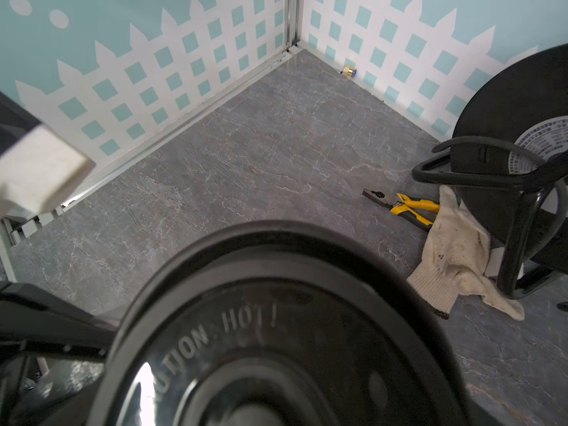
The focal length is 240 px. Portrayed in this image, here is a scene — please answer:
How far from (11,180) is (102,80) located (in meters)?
0.418

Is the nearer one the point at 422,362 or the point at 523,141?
the point at 422,362

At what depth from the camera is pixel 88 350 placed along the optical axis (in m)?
0.109

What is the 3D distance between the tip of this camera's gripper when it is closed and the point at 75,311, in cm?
10.1

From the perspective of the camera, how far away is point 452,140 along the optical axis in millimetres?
327

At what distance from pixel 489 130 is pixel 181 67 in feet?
1.746

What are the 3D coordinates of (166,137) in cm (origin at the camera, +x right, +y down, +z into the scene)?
(-24.6, -14.7, 48.1)

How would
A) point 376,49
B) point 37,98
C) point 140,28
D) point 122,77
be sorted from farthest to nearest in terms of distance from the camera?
1. point 376,49
2. point 122,77
3. point 140,28
4. point 37,98

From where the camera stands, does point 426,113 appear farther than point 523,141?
Yes

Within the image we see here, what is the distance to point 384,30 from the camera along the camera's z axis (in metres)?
0.469

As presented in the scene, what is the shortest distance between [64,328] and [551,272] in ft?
1.841

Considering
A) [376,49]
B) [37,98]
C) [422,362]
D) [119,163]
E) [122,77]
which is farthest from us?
[376,49]

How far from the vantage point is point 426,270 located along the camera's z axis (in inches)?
14.50

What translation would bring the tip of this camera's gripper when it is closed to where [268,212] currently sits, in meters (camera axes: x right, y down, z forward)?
(-0.025, -0.049, 0.314)

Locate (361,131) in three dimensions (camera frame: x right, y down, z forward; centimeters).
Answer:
(15.5, -15.4, 48.4)

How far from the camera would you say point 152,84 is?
45.5 centimetres

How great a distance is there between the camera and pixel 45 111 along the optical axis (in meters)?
0.358

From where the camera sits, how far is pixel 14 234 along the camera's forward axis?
0.394 metres

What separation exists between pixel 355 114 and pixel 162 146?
15.71 inches

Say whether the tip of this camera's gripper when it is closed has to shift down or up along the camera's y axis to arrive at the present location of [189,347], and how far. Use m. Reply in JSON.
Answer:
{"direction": "up", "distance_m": 0.017}

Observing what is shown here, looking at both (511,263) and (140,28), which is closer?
(511,263)

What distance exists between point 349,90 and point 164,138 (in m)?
0.408

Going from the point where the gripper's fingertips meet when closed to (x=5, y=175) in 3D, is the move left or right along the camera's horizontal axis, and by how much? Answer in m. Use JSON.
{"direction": "left", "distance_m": 0.102}

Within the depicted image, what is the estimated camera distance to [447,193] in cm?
42.4

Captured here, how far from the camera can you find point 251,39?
560 millimetres

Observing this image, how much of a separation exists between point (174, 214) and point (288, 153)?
0.233m

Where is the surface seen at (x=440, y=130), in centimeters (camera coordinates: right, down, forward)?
(32.4, -16.1, 50.7)
